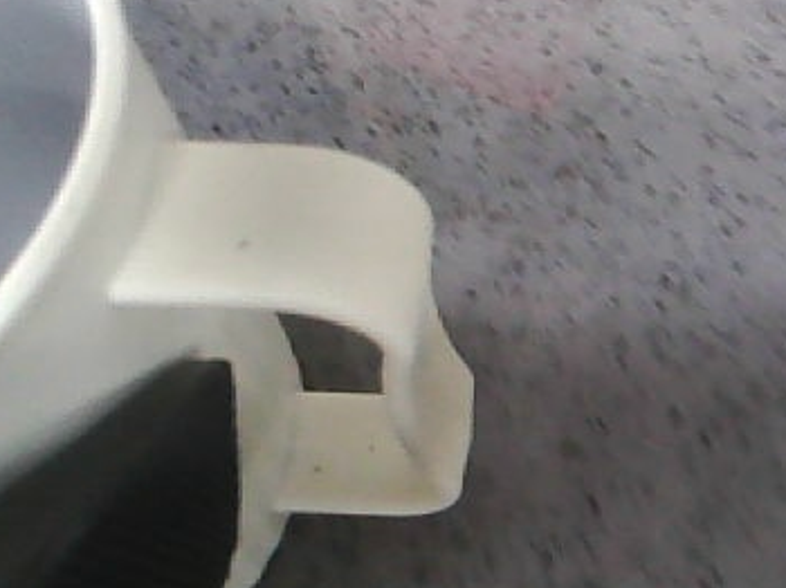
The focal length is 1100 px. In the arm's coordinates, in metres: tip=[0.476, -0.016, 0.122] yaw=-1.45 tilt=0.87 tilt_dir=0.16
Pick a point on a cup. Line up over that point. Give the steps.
Cup: pixel (37, 241)
Spot straight below the gripper: (591, 585)
Error right in the picture ≈ -0.043 m
Error up in the picture ≈ 0.012 m
Picture right, in the arm's axes = (cos(yaw), sin(yaw)) = (cos(-1.45), sin(-1.45)) = (0.121, -0.993)
Picture up, in the arm's axes = (-sin(yaw), cos(yaw)) = (0.993, 0.121)
Move = error right × picture right + error up × picture up = -0.043 × (0.121, -0.993) + 0.012 × (0.993, 0.121) = (0.007, 0.044) m
New position = tip + move = (0.476, -0.016) + (0.007, 0.044) = (0.483, 0.028) m
Length of the move = √(0.007² + 0.044²) = 0.045 m
Lined up to begin with (within 0.02 m)? 0.045 ≥ 0.02, so no
